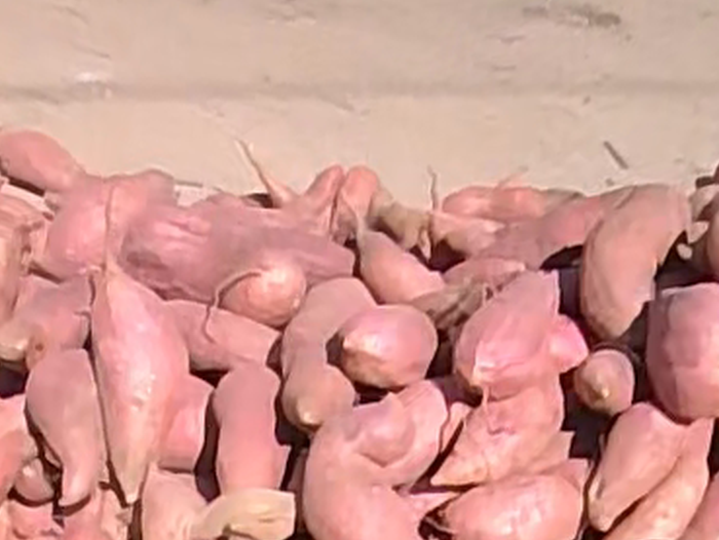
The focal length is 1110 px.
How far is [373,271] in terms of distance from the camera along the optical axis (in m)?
0.936

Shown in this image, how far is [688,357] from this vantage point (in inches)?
26.51

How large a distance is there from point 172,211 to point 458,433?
42.3 cm

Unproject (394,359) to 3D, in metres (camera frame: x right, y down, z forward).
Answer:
(0.021, 0.058, 0.709)

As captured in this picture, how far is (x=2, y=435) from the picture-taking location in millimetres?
871

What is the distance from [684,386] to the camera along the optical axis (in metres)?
0.672

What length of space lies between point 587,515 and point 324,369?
19.3 cm

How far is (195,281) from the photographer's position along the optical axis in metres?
0.956

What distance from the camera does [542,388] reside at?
2.292ft

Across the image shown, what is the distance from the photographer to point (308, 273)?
93.9 centimetres

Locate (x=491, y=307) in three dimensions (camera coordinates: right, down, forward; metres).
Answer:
(0.085, 0.026, 0.737)

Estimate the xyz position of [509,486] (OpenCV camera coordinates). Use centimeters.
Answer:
(9.1, 13.3, 67.4)

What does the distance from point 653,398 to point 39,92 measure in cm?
168.7

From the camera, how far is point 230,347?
0.842m

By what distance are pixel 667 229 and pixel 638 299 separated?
2.82 inches

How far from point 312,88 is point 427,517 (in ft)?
5.258

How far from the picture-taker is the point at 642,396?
720 millimetres
